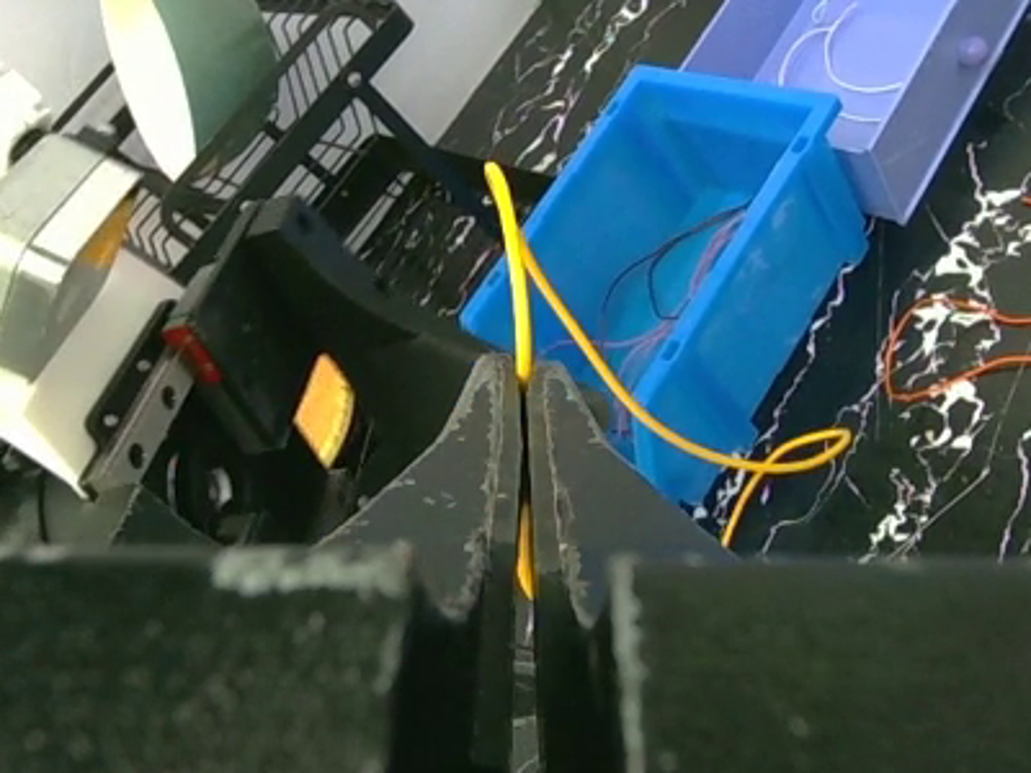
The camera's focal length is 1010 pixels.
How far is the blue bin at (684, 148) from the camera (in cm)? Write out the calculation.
True size ≈ 17.3 cm
Edges: (570, 158), (818, 301)
Size in pixels = √((818 - 570)² + (301 - 158)²) = 286 px
Distance from the camera = focal length · true size / size in pixels = 1010 · 17.3 / 286 = 61.1 cm
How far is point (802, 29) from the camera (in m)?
0.745
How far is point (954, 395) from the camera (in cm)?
53.8
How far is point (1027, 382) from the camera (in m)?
0.522
